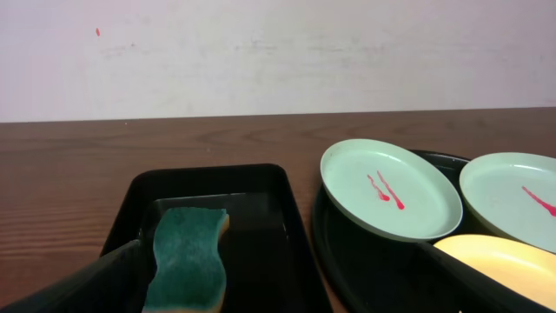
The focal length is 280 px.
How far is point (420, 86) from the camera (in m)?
0.656
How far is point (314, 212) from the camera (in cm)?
34.8
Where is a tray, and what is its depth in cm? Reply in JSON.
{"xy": [391, 276], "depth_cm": 28.1}
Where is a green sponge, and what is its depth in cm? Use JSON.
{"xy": [188, 283], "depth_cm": 23.8}
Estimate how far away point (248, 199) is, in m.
0.375
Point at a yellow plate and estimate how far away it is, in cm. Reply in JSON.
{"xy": [518, 264], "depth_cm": 29.3}
